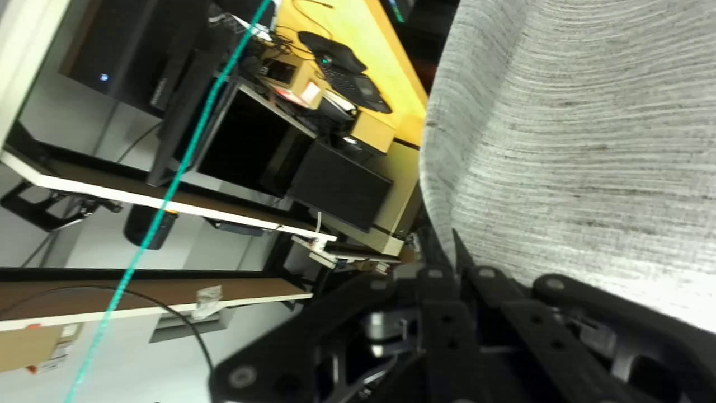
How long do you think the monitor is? Roughly 57 cm.
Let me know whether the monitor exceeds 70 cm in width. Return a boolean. False
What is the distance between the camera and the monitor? I'd say 242 cm.
